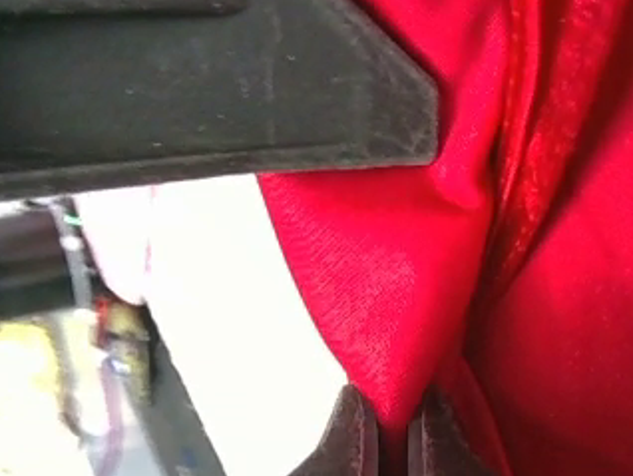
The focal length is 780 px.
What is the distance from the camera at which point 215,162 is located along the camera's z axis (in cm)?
11.7

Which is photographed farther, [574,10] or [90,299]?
[90,299]

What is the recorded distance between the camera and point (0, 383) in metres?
0.85

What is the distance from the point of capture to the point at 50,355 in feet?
2.81

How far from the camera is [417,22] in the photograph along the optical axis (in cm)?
11.7

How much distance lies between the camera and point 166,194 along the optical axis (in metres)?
0.32

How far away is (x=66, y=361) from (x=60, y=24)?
714 mm

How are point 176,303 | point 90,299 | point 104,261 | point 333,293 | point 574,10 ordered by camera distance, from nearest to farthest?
point 574,10 → point 333,293 → point 176,303 → point 104,261 → point 90,299

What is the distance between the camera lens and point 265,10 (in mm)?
113

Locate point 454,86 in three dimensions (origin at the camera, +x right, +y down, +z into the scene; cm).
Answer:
(2.1, -2.3, 12.0)

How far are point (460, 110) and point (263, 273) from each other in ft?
0.43

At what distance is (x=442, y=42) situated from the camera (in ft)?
0.39

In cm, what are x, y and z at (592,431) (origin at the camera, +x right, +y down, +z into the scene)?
(4.4, 3.1, 11.8)

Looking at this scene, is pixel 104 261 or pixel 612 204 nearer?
pixel 612 204

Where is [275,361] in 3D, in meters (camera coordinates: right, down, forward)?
(-0.012, 0.039, 0.246)

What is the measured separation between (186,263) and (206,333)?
0.093 feet

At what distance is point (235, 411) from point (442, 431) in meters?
0.20

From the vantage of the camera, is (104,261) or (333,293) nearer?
(333,293)

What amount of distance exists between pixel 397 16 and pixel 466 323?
0.05m

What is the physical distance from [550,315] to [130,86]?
2.82 inches

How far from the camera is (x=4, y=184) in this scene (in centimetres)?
10.7

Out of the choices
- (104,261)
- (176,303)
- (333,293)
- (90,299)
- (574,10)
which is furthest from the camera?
(90,299)

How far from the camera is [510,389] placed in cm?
13.1
